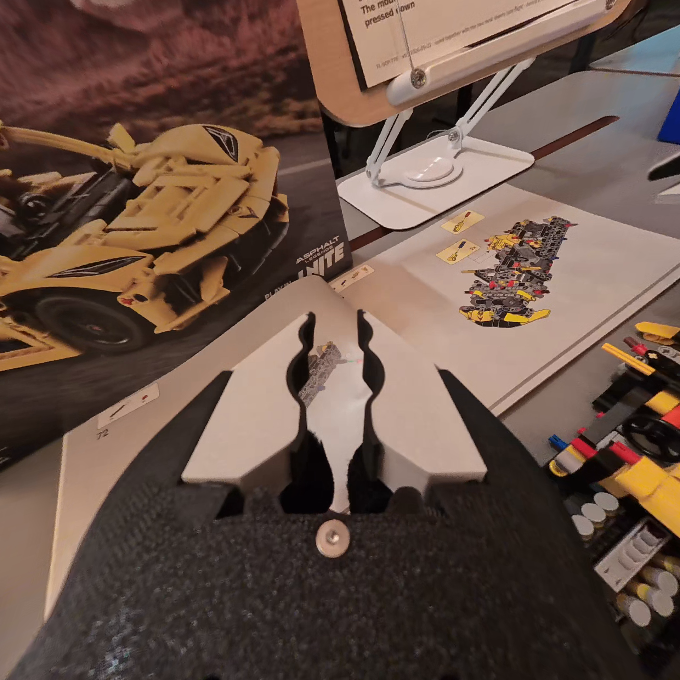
The camera is separated from the spot at (483, 166) by 14.7 inches.
Taking depth into account, the spot at (483, 166) and the spot at (234, 63) are 13.1 inches apart.
Comparing how far the spot at (142, 94) and the spot at (334, 147) are from the camera, the nearer is the spot at (142, 94).
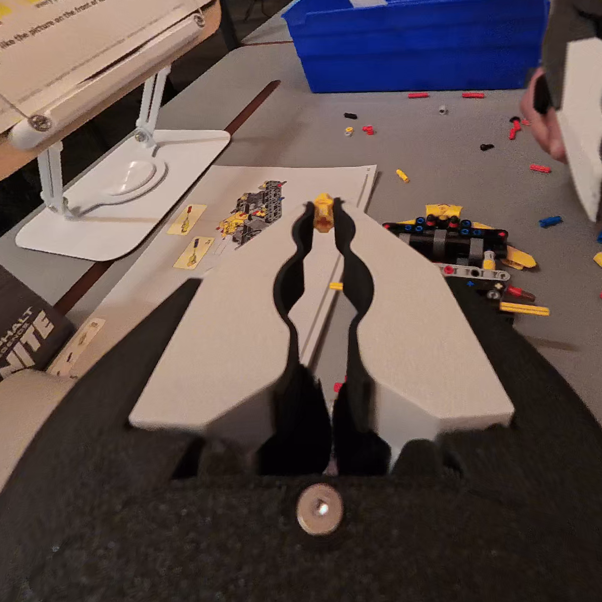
The camera is separated from the spot at (172, 228) by 14.9 inches.
Taking depth into account, the spot at (172, 228) and the spot at (574, 509) are 14.7 inches apart.
Comparing how far the spot at (489, 153) and the spot at (552, 437) are from the camera, the nearer is the spot at (552, 437).
